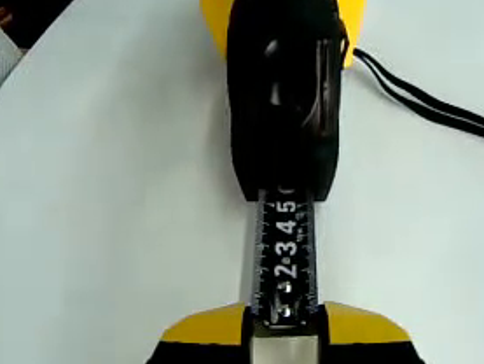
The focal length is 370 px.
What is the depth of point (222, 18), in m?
0.169
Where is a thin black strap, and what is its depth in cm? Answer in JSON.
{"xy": [435, 111], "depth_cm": 20.7}
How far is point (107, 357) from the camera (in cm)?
11.9
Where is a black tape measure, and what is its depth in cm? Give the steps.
Pixel: (285, 280)
Edges: (254, 261), (315, 261)
Size in the image = 315 − 254 = 61 px
Actual size ≈ 2.2 cm
Depth = focal length × actual size / size in the image = 370 × 2.2 / 61 = 13.3 cm
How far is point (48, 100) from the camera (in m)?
0.229
